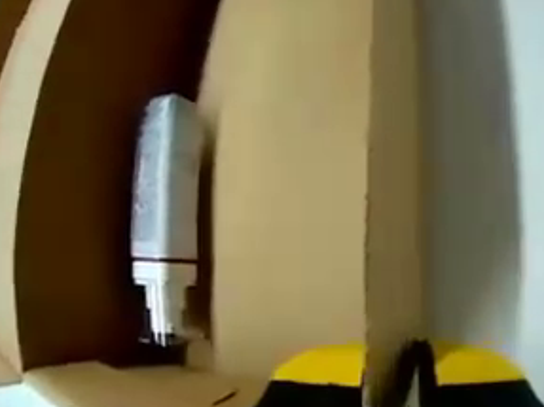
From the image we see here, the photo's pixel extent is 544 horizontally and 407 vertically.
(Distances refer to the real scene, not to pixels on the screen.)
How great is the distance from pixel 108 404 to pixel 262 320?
84mm

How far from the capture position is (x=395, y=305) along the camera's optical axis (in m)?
0.099

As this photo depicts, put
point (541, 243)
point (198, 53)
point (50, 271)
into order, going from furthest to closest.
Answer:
1. point (198, 53)
2. point (50, 271)
3. point (541, 243)

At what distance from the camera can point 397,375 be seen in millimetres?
94

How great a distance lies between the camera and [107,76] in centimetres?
19.0

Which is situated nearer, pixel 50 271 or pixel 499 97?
pixel 499 97

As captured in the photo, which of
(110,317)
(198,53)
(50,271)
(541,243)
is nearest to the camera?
(541,243)

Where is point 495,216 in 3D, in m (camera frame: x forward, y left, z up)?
(0.139, -0.087, -0.006)

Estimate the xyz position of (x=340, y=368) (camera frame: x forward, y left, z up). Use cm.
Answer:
(8.9, -1.4, -3.9)

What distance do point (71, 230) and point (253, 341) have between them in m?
0.104

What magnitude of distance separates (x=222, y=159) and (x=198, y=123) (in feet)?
0.079

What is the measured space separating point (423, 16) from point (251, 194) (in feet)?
0.396

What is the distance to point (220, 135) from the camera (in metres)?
0.215

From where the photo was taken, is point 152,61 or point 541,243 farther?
point 152,61

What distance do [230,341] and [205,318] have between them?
1.8 centimetres

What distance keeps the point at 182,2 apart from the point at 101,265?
0.165 metres

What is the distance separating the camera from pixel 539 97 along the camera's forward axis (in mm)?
135

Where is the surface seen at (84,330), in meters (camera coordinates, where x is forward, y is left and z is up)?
(0.182, 0.100, -0.064)

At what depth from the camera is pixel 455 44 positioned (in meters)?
0.156

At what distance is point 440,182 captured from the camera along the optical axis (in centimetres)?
15.2

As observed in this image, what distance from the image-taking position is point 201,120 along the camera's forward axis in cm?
22.2

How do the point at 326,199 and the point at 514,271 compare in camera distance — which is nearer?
the point at 514,271

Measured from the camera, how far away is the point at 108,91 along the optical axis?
19.2cm
